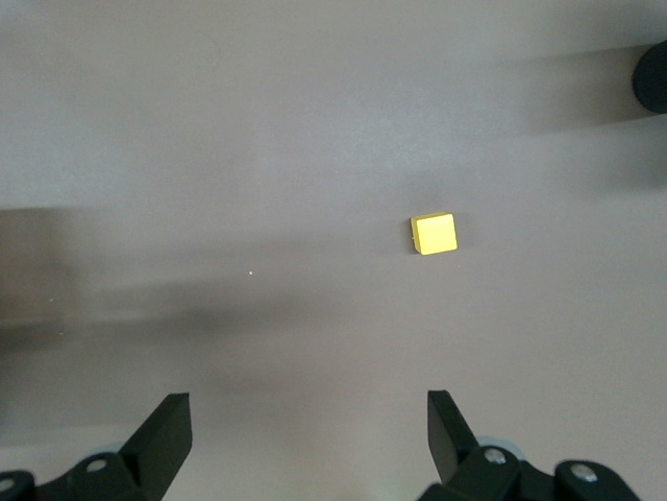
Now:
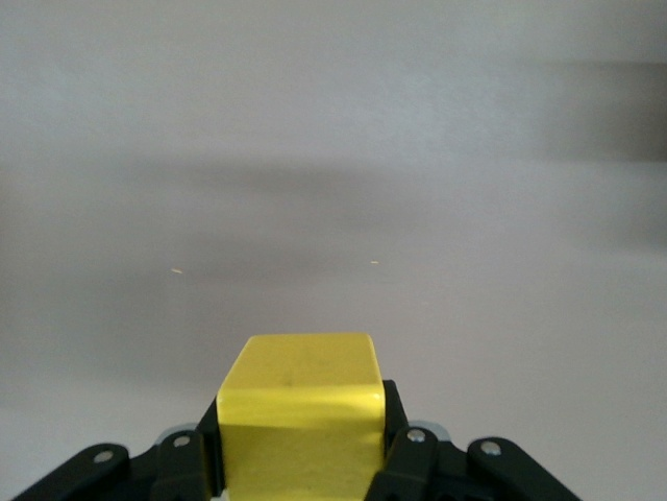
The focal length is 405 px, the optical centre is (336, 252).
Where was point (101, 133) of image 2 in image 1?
[180, 168]
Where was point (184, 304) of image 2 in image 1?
[259, 299]
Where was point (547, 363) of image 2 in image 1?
[567, 300]
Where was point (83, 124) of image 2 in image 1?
[165, 163]
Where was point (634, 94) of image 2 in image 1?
[588, 75]
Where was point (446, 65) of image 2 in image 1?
[443, 75]
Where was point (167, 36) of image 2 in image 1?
[227, 85]
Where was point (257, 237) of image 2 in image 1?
[314, 232]
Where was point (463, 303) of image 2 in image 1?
[489, 260]
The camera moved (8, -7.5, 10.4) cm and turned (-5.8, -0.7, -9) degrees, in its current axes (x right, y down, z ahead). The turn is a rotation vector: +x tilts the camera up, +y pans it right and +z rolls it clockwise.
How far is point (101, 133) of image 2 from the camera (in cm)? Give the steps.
Same point in image 1: (180, 168)
Lens distortion: small
Without the rotation = (180, 168) rotated by (5.8, 0.7, 9) degrees = (200, 101)
Disparity in x = 200 - 101 = 99 px
Pixels from centre = 200 - 336 = -136 px
Depth = (focal length * move right - pixels from centre * move ahead) / disparity = (405 * 8 - (-136) * 10.4) / 99 = (3240 - (-1414.4)) / 99 = 4654.4 / 99 = 47.0 cm
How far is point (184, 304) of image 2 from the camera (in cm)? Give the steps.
Same point in image 1: (259, 299)
Lens distortion: small
Without the rotation = (259, 299) rotated by (5.8, 0.7, 9) degrees = (261, 246)
Disparity in x = 261 - 184 = 77 px
Pixels from centre = 261 - 336 = -75 px
Depth = (focal length * move right - pixels from centre * move ahead) / disparity = (405 * 8 - (-75) * 10.4) / 77 = (3240 - (-780)) / 77 = 4020 / 77 = 52.2 cm
